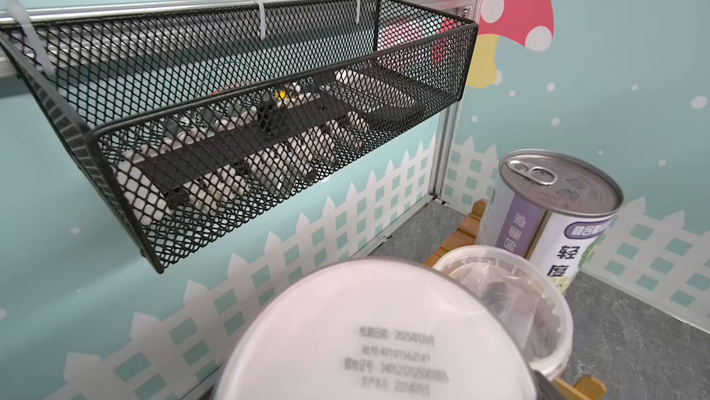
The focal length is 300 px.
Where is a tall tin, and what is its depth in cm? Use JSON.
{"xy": [555, 200], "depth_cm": 18.0}
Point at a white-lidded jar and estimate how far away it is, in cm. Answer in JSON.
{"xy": [376, 395], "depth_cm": 7.4}
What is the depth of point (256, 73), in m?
0.316
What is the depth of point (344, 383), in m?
0.075
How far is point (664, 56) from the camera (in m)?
0.480
